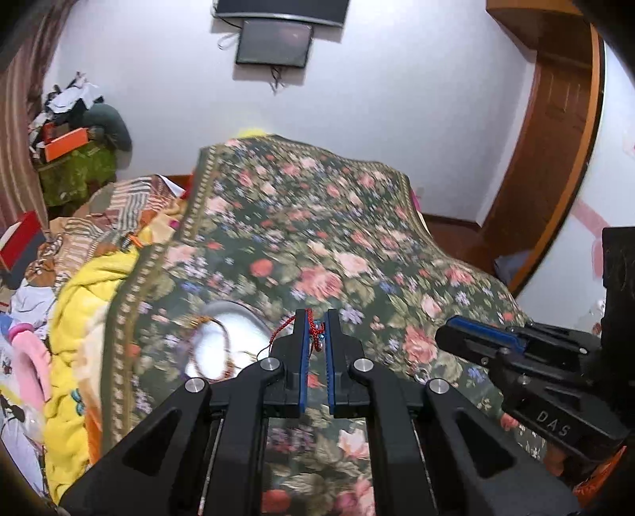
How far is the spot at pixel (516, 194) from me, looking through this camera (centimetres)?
149.9 centimetres.

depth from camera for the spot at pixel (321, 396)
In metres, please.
0.214 metres.

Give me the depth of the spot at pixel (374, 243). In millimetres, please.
503 millimetres.

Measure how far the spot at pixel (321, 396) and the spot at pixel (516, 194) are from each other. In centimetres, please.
219.0 centimetres.

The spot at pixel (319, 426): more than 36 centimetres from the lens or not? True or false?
False.

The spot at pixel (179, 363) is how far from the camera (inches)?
8.0 inches.

